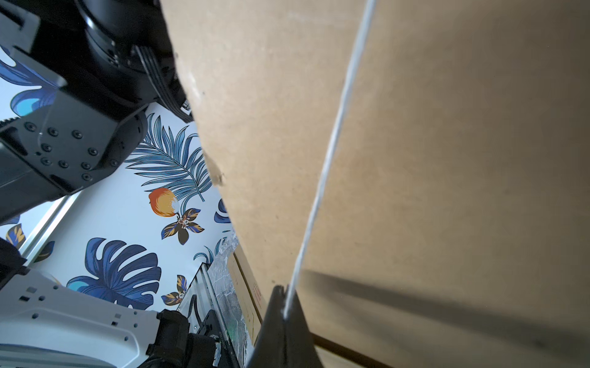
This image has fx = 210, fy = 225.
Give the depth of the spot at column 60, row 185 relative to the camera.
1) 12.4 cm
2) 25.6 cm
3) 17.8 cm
3)

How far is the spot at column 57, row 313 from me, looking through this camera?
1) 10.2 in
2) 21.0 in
1)

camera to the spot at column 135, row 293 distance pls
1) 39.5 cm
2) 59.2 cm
2)

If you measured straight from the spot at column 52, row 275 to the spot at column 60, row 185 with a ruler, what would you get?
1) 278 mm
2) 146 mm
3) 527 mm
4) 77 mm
3)

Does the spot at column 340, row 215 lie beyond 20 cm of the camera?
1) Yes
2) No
2)

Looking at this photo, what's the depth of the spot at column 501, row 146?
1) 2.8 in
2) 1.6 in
2)

